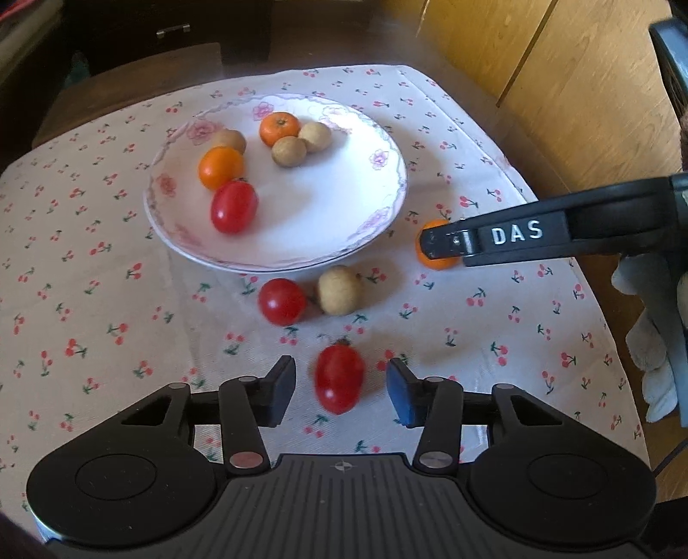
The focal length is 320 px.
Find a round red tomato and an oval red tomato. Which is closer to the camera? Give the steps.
Round red tomato: at (281, 301), depth: about 17.4 cm
Oval red tomato: at (339, 379), depth: about 14.5 cm
Compare the depths: 14.5 < 17.4
Closer: oval red tomato
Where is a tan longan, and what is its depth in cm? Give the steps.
Position in the image: (339, 289)
Opposite edges: (317, 293), (362, 289)
Span in pixels = sqrt((362 - 317)^2 + (293 - 289)^2) = 45 px
True span: about 2.6 cm
Distance = focal length * true span / span in pixels = 320 * 2.6 / 45 = 18.5 cm
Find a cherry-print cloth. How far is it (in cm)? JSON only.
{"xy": [86, 310], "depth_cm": 16.9}
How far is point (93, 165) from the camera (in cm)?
22.9
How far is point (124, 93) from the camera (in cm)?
28.3
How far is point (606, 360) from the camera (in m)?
0.211
